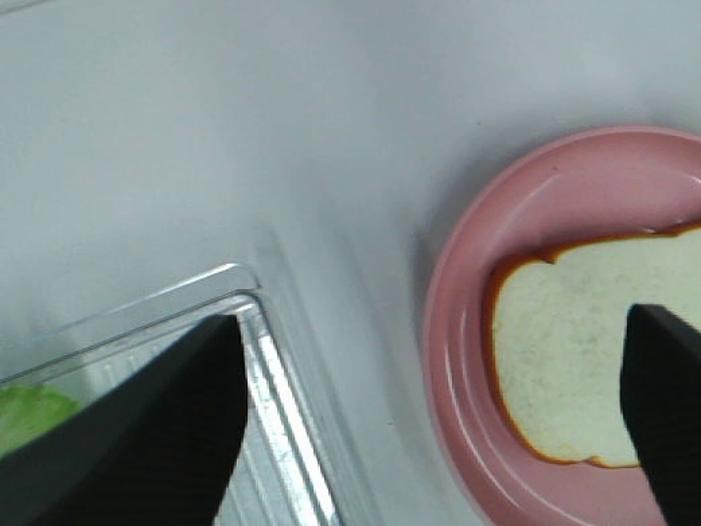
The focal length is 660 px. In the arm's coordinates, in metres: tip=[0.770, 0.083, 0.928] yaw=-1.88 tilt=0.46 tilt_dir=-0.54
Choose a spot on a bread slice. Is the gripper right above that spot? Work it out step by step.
Bread slice: at (557, 304)
Going straight down, the gripper lands at: (370, 280)
Gap right in the picture ≈ 0.085 m
Gap up in the picture ≈ -0.009 m
Picture right, in the arm's axes = (cos(yaw), sin(yaw)) = (cos(-1.88), sin(-1.88)) = (-0.304, -0.953)
Picture up, in the arm's axes = (-sin(yaw), cos(yaw)) = (0.953, -0.304)
Move = gap right × picture right + gap up × picture up = 0.085 × (-0.304, -0.953) + (-0.009) × (0.953, -0.304) = (-0.034, -0.078) m
Target = tip + move = (0.770, 0.083) + (-0.034, -0.078) = (0.736, 0.005) m
Length of the move = √((-0.034)² + (-0.078)²) = 0.085 m
Lined up (within 0.02 m)? 0.085 ≥ 0.02, so no
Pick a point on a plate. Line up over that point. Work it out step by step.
Plate: at (620, 178)
Going straight down, the gripper lands at: (370, 280)
Gap right in the picture ≈ 0.122 m
Gap up in the picture ≈ 0.052 m
Picture right, in the arm's axes = (cos(yaw), sin(yaw)) = (cos(-1.88), sin(-1.88)) = (-0.304, -0.953)
Picture up, in the arm's axes = (-sin(yaw), cos(yaw)) = (0.953, -0.304)
Move = gap right × picture right + gap up × picture up = 0.122 × (-0.304, -0.953) + 0.052 × (0.953, -0.304) = (0.012, -0.132) m
Target = tip + move = (0.770, 0.083) + (0.012, -0.132) = (0.782, -0.049) m
Length of the move = √(0.012² + (-0.132)²) = 0.133 m
Lined up already (within 0.02 m)? 0.133 ≥ 0.02, so no
